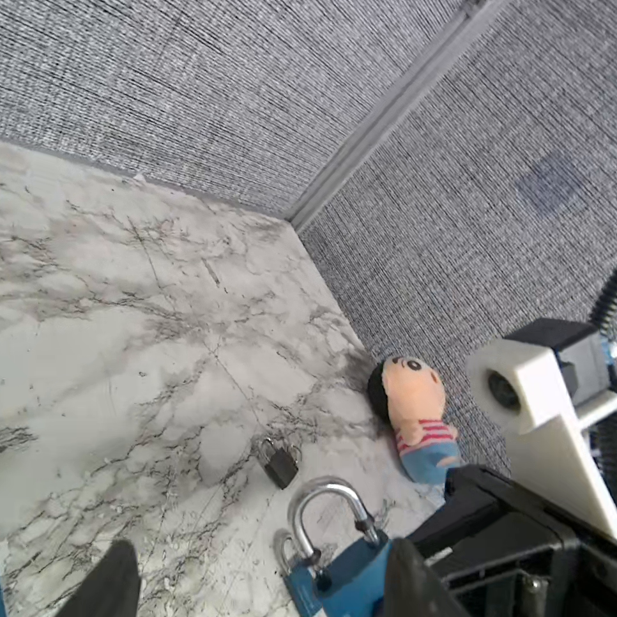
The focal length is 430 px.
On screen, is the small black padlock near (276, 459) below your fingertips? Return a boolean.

False.

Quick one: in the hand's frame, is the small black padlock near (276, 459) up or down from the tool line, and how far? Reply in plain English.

The up/down offset of the small black padlock near (276, 459) from the tool axis, in the tool frame, is 230 millimetres down.

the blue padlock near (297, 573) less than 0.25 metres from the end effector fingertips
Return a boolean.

false

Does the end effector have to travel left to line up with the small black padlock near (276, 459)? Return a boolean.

false

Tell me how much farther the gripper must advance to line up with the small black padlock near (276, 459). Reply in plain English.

Along where the gripper points, the separation between its tips and the small black padlock near (276, 459) is 271 millimetres.

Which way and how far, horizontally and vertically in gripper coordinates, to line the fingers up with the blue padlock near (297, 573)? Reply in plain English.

Aligning the claw with the blue padlock near (297, 573) in the gripper's own frame takes 37 millimetres right and 264 millimetres down.

